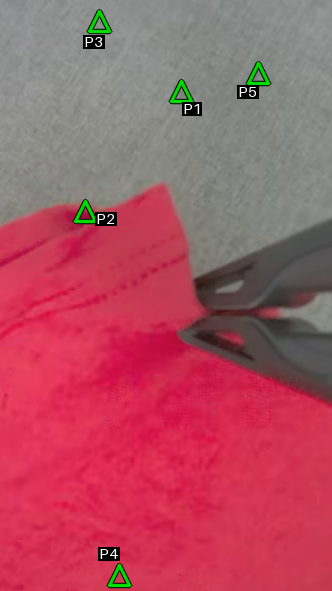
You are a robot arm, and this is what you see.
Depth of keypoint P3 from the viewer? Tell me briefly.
Estimated at 0.181 meters.
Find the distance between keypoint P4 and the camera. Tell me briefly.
It's about 0.158 meters away.
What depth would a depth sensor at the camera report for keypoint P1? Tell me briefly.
It's roughly 0.179 meters from the lens.
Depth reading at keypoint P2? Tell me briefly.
The depth is 0.163 meters.
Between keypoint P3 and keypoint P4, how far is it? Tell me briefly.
The distance is about 0.225 meters.
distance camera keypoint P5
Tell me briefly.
Roughly 0.183 meters from the viewpoint.
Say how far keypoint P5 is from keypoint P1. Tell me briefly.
About 0.034 meters apart.
